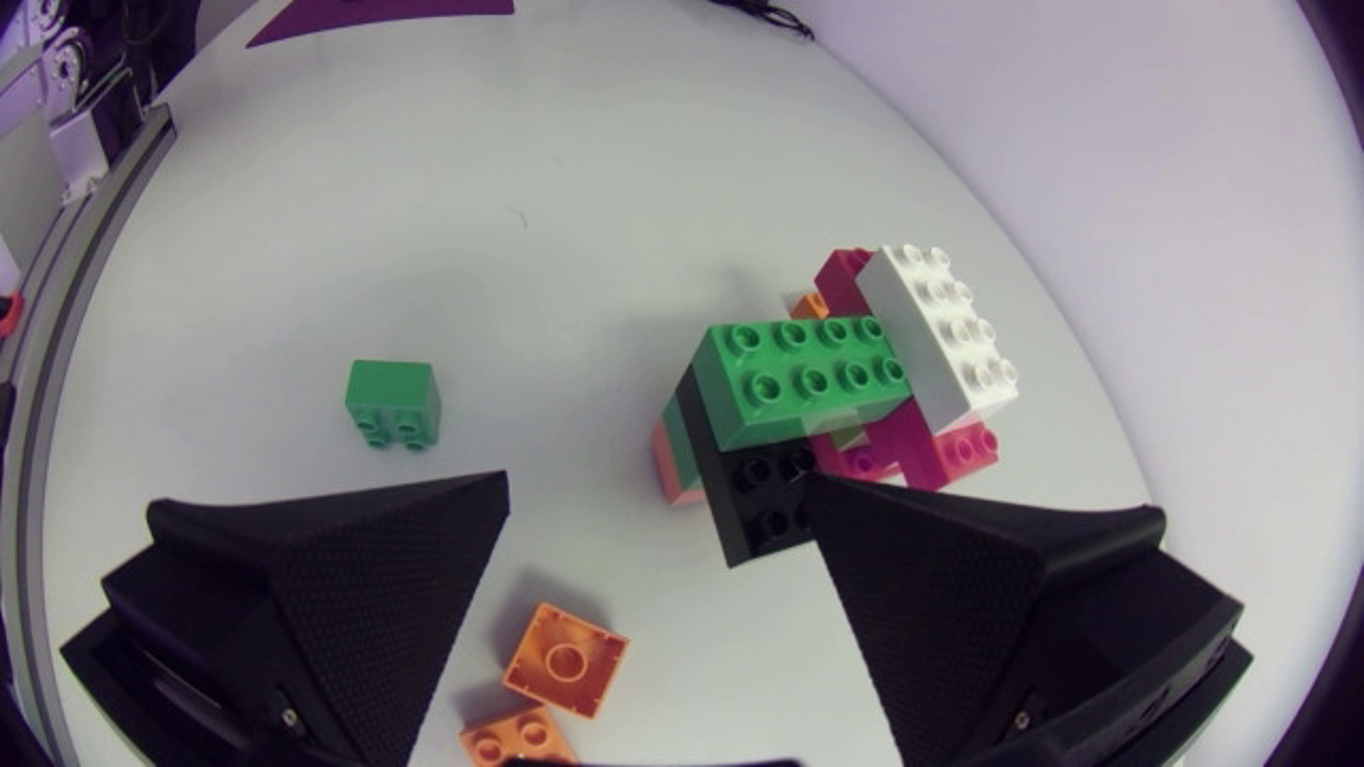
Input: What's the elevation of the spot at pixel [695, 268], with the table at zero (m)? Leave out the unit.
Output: 0.000
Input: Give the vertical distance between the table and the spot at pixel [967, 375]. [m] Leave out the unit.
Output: 0.106
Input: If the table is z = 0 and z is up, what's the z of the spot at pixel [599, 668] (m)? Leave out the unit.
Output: 0.020
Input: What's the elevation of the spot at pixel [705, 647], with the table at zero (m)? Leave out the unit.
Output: 0.000
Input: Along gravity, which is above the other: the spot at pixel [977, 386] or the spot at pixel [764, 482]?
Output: spot at pixel [977, 386]
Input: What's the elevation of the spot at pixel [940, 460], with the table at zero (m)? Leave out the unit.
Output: 0.085
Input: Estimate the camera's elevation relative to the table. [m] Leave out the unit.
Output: 0.183
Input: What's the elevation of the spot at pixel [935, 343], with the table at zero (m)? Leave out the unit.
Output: 0.104
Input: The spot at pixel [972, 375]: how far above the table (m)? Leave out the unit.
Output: 0.107
